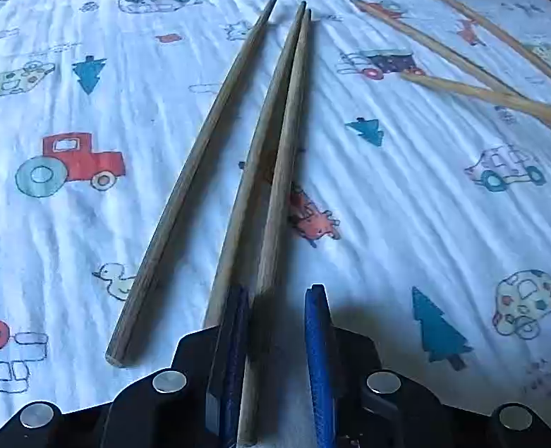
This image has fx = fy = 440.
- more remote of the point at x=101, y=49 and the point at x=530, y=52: point at x=530, y=52
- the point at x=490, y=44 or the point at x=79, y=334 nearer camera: point at x=79, y=334
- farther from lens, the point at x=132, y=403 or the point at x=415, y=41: point at x=415, y=41
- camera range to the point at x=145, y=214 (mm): 151
